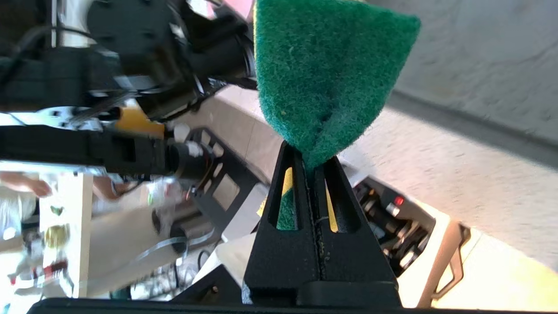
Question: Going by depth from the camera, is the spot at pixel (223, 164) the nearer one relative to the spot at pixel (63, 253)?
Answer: Yes.

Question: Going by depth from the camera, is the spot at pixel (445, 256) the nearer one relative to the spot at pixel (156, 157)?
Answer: No.

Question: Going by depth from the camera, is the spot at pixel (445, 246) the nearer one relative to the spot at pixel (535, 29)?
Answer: No.

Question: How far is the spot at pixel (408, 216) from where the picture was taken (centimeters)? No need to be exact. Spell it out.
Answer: One hundred one centimetres.

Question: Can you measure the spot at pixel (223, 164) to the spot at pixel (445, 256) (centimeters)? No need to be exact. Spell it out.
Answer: Eighty-one centimetres.

